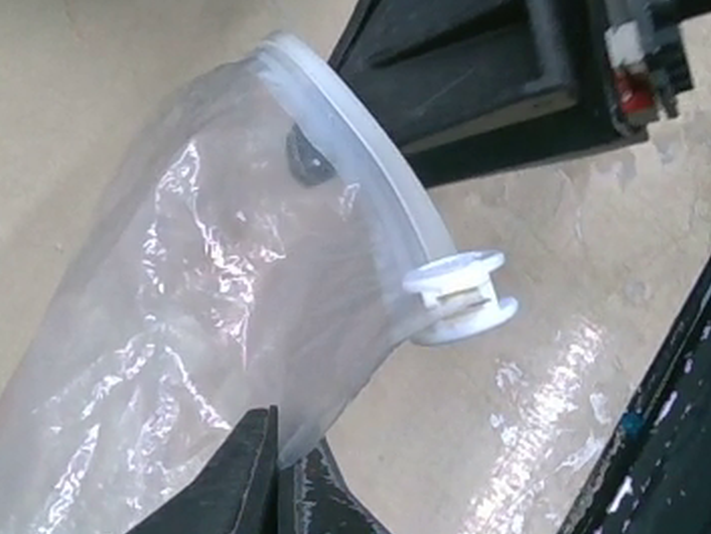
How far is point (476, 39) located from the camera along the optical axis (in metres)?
0.211

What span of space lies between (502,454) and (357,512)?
0.936 ft

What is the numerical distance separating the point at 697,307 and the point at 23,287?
0.990 ft

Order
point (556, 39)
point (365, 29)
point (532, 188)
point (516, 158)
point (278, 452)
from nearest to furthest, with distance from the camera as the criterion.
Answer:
point (278, 452), point (556, 39), point (365, 29), point (516, 158), point (532, 188)

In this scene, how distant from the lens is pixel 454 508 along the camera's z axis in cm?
36.0

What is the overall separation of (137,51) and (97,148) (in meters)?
0.051

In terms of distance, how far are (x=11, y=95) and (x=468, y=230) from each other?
0.211 m

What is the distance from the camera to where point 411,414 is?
0.368m

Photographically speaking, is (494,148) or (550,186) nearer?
(494,148)

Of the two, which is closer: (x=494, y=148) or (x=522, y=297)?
(x=494, y=148)

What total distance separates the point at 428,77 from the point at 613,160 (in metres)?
0.232

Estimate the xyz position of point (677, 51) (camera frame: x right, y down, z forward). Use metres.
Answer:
(0.077, -0.052, 0.212)

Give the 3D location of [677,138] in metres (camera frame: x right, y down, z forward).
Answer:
(0.159, -0.064, 0.436)

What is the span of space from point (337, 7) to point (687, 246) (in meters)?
0.203

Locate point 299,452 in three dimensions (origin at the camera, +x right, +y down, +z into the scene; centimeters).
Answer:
(-0.8, 2.6, 11.9)

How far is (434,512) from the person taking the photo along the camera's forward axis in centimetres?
35.8

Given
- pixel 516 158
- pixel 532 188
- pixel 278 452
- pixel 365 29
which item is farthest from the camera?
pixel 532 188

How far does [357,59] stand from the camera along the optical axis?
228mm

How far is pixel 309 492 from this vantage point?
4.01 inches

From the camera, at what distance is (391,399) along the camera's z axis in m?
0.369

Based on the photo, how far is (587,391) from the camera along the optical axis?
38.7 cm

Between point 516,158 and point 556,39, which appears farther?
point 516,158

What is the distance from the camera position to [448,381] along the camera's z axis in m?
0.376
